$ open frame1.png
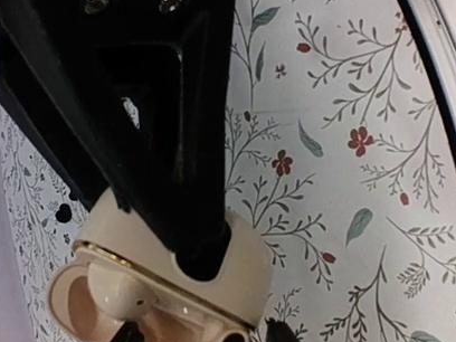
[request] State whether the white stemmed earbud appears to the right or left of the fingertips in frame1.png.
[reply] left
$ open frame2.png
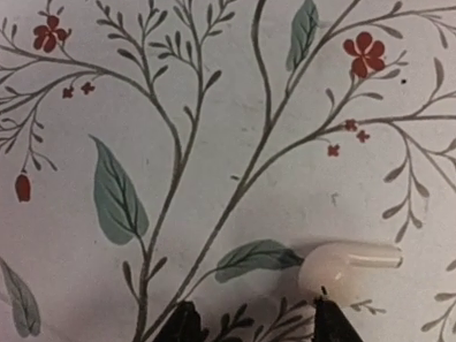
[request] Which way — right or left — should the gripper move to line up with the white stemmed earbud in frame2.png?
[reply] right
